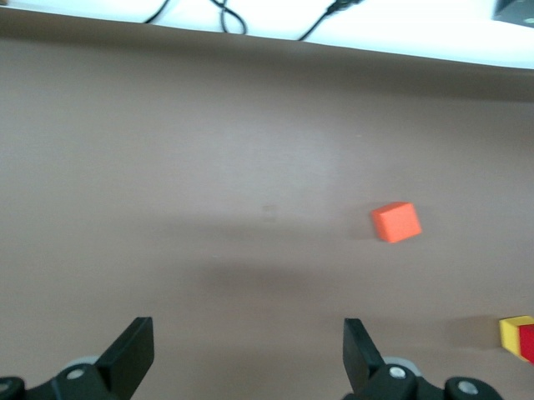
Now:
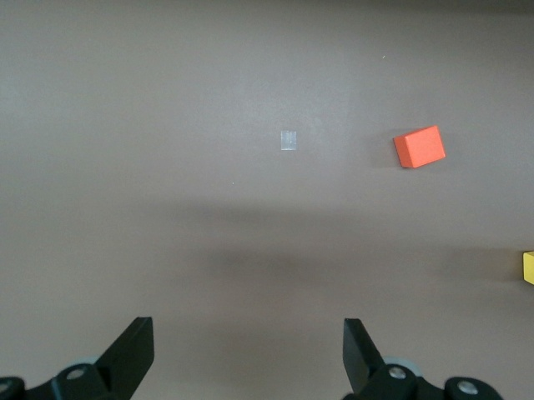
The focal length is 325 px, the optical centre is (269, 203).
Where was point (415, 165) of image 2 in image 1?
[392, 239]
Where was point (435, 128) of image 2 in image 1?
[410, 205]
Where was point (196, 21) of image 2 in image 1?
[181, 100]
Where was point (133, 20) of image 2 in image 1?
[120, 99]
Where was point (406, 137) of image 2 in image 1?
[383, 211]
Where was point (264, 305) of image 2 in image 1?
[246, 377]
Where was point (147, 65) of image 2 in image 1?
[132, 141]
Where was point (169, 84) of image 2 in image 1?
[154, 159]
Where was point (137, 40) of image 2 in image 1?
[123, 117]
